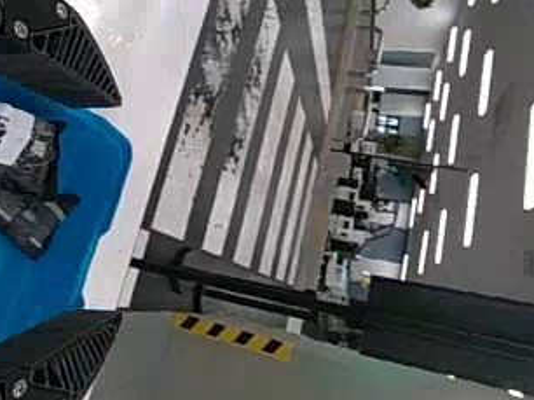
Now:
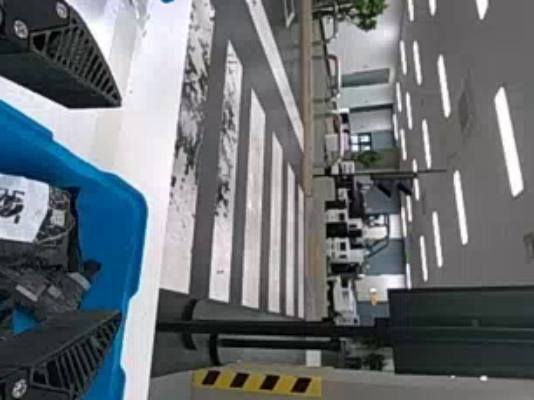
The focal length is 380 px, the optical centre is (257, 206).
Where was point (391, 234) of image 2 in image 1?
[397, 223]
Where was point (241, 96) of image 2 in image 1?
[273, 55]
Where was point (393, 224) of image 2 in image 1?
[401, 213]
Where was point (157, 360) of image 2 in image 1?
[140, 296]
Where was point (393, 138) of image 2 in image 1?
[421, 127]
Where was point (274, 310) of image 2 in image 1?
[265, 272]
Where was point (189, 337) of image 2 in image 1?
[175, 282]
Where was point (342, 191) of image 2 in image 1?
[358, 170]
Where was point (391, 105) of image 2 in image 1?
[427, 93]
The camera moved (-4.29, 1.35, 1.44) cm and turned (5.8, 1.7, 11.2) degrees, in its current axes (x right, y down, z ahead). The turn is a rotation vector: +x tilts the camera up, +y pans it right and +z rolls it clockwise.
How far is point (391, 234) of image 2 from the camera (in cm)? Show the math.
Same point in image 1: (397, 223)
Lens distortion: small
Corrected for the turn = (397, 223) rotated by (-5.8, -1.7, -11.2) degrees = (390, 235)
Parallax in x = 390 - 391 = -1 px, too small to triangulate
Estimated depth ≈ 1055.5 cm
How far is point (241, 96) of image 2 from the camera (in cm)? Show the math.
Same point in image 1: (273, 55)
Lens distortion: small
Corrected for the turn = (273, 55) rotated by (-5.8, -1.7, -11.2) degrees = (236, 99)
Parallax in x = 236 - 241 = -5 px, too small to triangulate
Estimated depth ≈ 365.7 cm
